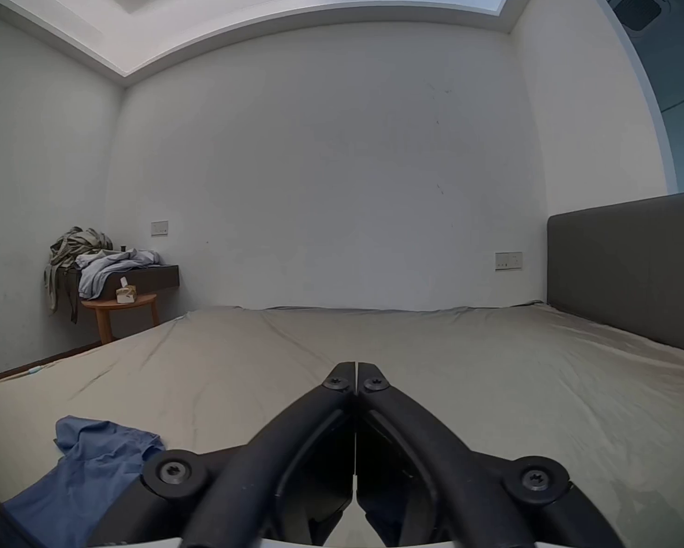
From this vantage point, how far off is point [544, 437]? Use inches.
13.3

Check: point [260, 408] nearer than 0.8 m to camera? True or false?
true

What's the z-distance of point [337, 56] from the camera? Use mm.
1267

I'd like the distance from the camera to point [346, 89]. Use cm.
128.7

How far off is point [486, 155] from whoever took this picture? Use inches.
48.0

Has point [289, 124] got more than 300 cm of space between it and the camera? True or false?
false

